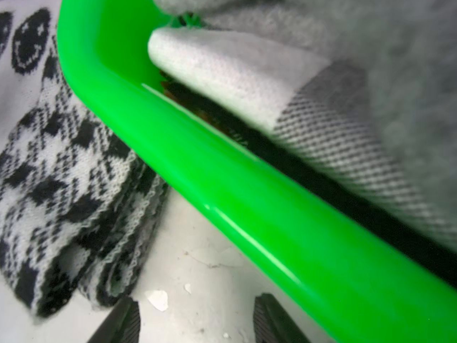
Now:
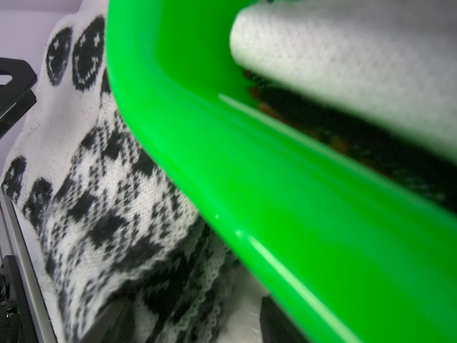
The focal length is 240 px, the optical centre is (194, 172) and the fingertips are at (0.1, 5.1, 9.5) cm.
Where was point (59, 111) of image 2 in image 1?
out of view
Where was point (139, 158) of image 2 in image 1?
[78, 134]
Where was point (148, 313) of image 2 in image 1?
[81, 250]
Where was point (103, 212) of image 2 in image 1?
[42, 178]
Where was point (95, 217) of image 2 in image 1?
[33, 182]
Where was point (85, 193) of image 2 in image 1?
[23, 165]
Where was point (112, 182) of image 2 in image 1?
[51, 154]
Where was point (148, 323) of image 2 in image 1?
[81, 258]
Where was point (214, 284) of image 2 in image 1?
[135, 230]
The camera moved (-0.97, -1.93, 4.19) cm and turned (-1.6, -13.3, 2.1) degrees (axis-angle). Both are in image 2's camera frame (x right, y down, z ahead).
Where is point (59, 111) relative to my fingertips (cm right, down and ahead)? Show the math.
In image 1: out of view, so can't triangulate
Estimated depth ≈ 24.1 cm
Right of the camera ≈ -13.6 cm
Down from the camera ≈ -5.7 cm
Offset = (right, down, depth) − fingertips = (-13.6, -5.7, 24.1) − (0.1, 5.1, 9.5) = (-13.7, -10.8, 14.6) cm
Between the fingers? no
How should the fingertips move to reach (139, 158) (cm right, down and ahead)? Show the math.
In image 1: (78, 134)
Lens distortion: small, but non-square pixels can throw off triangulation
Estimated depth ≈ 13.4 cm
Right of the camera = (x − centre x) × depth ÷ focal length = (139 − 194) × 13.4 ÷ 240 = -3.1 cm
Down from the camera = (y − centre y) × depth ÷ focal length = (158 − 172) × 13.4 ÷ 240 = -0.8 cm
Offset = (right, down, depth) − fingertips = (-3.1, -0.8, 13.4) − (0.1, 5.1, 9.5) = (-3.2, -5.9, 3.9) cm
Between the fingers? no
